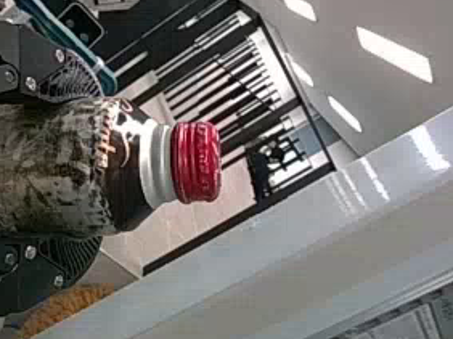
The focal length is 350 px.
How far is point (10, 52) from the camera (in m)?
0.12
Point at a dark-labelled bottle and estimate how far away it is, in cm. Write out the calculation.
Position in the image: (66, 169)
Edges: (70, 104), (73, 237)
Apparent size = √((73 − 70)² + (237 − 104)²) = 133 px
Physical size ≈ 5.5 cm
Depth = focal length × physical size ÷ apparent size = 350 × 5.5 ÷ 133 = 14.5 cm
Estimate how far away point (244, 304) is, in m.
0.20
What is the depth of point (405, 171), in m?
0.18
